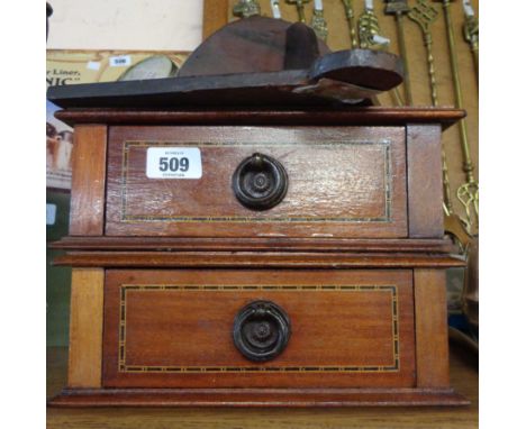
The mahogany cabinet @ [256, 258] is at a depth of 22.5 inches.
The physical width of the mahogany cabinet @ [256, 258] comes out to 11.1 inches.
From one end to the other, the cabinet base plinth @ [254, 399] is roughly 11.2 inches.
The distance from the camera to the cabinet top @ [264, 117] is 23.0 inches.
In this image, the depth of the lower drawer @ [208, 315] is roughly 22.7 inches.
End to end, the lower drawer @ [208, 315] spans about 8.5 inches.
